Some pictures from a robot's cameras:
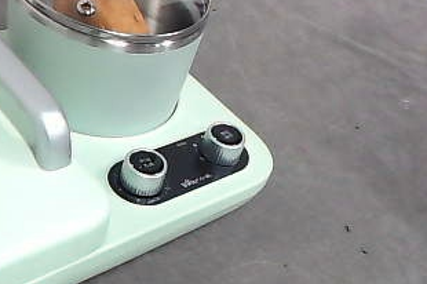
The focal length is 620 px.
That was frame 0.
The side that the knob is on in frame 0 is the left.
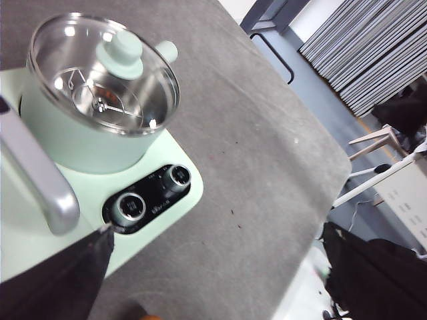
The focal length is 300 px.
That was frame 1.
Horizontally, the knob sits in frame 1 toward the left.
